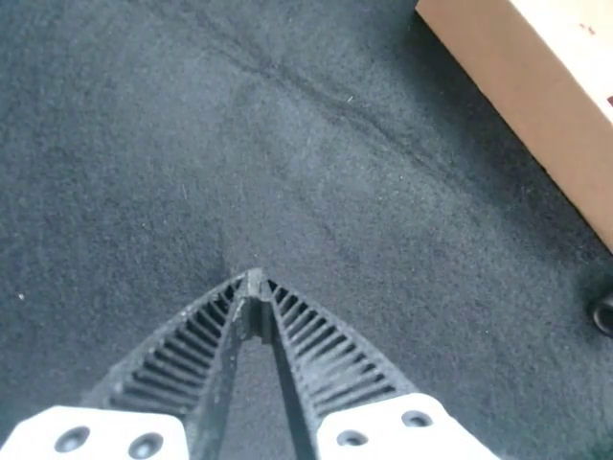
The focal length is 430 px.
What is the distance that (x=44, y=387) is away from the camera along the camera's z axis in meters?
0.13

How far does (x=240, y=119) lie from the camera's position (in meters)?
0.17

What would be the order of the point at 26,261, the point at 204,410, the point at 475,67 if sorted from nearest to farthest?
the point at 204,410 < the point at 26,261 < the point at 475,67

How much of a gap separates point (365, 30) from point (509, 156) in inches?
3.24

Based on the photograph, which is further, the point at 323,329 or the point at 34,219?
the point at 34,219

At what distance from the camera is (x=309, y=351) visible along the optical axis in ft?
0.31

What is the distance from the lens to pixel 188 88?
165 millimetres

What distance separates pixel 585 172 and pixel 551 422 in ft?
0.32

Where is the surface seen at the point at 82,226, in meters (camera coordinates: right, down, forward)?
(-0.071, 0.001, 0.145)

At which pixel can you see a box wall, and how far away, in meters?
[536,86], 0.166 meters

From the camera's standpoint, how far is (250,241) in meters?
0.15

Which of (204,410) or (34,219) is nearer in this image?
(204,410)

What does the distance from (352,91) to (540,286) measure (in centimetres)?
10.9

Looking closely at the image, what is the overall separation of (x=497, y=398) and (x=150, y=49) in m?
0.18

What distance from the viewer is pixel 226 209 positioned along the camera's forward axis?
156 mm

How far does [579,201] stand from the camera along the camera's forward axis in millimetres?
183

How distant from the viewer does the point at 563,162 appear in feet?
0.58

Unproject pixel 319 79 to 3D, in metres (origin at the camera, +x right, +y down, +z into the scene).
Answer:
(0.010, -0.059, 0.178)
